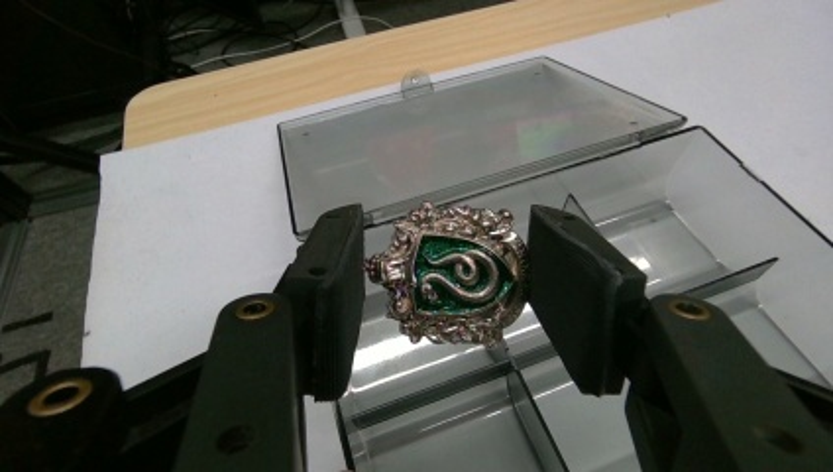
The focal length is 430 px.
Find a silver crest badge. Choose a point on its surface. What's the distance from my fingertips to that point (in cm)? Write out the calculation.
Where the fingertips would meet: at (453, 264), depth ≈ 11.4 cm
Silver crest badge: at (448, 270), depth ≈ 9.0 cm
Ahead = object depth − fingertip depth = 9.0 − 11.4 = -2.4 cm
Right of the fingertips ≈ -0.3 cm
Down from the fingertips ≈ 0.0 cm
Distance = √(ahead² + right² + down²) = √((-2.4)² + (-0.3)² + 0.0²) = 2.4 cm
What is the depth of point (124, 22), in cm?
121.7
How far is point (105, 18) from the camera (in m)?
1.067
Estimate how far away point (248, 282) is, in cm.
20.1
